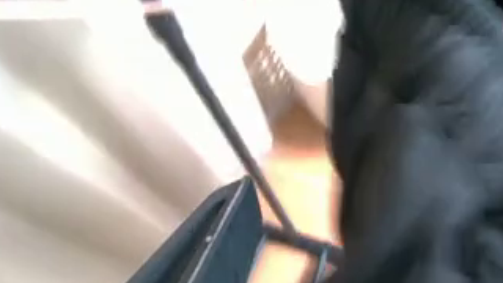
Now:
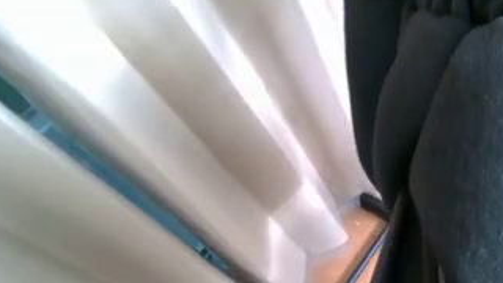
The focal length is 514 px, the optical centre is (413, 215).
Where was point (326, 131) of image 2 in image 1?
[169, 157]
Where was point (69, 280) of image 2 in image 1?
out of view
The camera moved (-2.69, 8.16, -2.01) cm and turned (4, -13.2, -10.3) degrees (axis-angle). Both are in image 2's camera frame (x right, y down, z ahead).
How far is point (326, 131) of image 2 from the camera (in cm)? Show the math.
Match in image 1: (169, 157)
Lens distortion: small
Without the rotation = (169, 157) rotated by (-4, 13.2, 10.3) degrees = (312, 167)
Parallax in y = 167 − 131 = 36 px
Pixels from centre = 167 − 215 = -48 px
Depth = (focal length × move down − pixels from centre × move ahead) / parallax = (514 × 8.16 − (-48) × (-2.01)) / 36 = (4194.24 − 96.48) / 36 = 4097.76 / 36 = 113.8 cm
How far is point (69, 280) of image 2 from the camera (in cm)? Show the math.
Match in image 1: out of view, so can't triangulate
Estimated depth ≈ 76.4 cm
